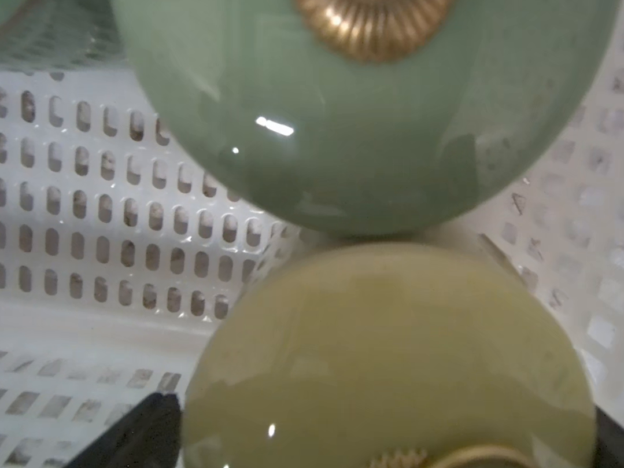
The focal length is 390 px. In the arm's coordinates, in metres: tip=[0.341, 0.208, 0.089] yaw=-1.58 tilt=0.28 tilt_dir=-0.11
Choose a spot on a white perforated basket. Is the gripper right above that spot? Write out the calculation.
White perforated basket: pixel (36, 255)
Where the gripper would land: (363, 287)
Error right in the image: about -0.128 m
Error up in the image: about 0.015 m
Image right, in the arm's axes = (cos(yaw), sin(yaw)) = (cos(-1.58), sin(-1.58)) = (-0.009, -1.000)
Image up, in the arm's axes = (-sin(yaw), cos(yaw)) = (1.000, -0.009)
Move = error right * image right + error up * image up = -0.128 * (-0.009, -1.000) + 0.015 * (1.000, -0.009) = (0.016, 0.128) m
New position = tip + move = (0.341, 0.208) + (0.016, 0.128) = (0.357, 0.336) m
Length of the move = sqrt(0.016^2 + 0.128^2) = 0.129 m
Lined up (within 0.02 m)? 0.129 >= 0.02, so no
